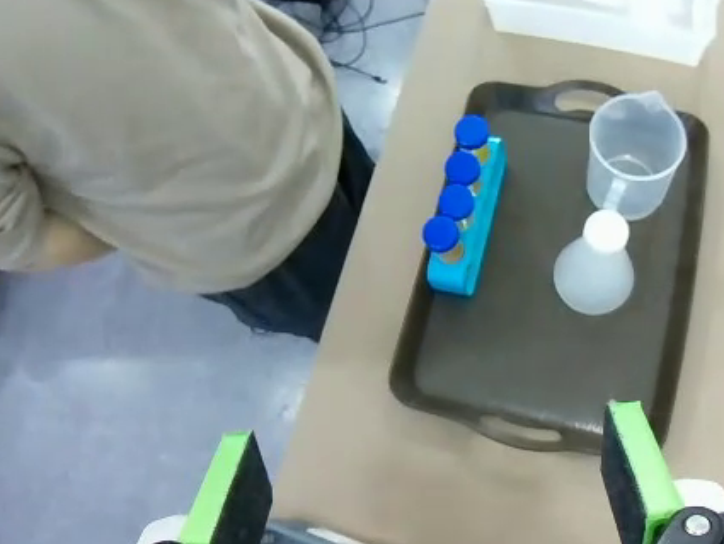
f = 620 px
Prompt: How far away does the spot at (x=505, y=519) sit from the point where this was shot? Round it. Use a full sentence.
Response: From the lens, the spot at (x=505, y=519) is about 58 cm away.

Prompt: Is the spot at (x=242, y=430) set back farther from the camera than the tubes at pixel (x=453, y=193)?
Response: yes

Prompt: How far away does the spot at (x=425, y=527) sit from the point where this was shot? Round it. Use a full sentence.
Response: Looking through the camera, the spot at (x=425, y=527) is about 60 cm away.

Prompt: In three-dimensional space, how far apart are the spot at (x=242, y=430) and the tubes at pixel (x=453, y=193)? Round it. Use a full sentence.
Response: The direct distance between the spot at (x=242, y=430) and the tubes at pixel (x=453, y=193) works out to 128 cm.

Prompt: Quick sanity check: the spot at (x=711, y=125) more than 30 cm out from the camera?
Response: yes

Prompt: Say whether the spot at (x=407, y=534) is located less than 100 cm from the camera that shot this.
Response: yes

